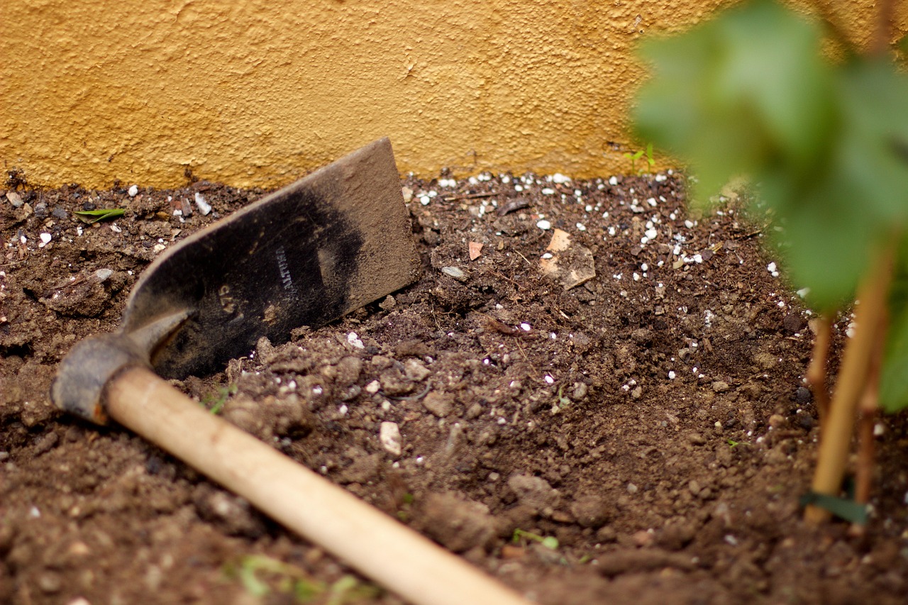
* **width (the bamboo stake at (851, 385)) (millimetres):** 17
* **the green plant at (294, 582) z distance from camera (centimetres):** 69.8
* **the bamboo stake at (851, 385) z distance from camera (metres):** 0.706
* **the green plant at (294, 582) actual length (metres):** 0.100
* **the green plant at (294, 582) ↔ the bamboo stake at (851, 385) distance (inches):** 15.3
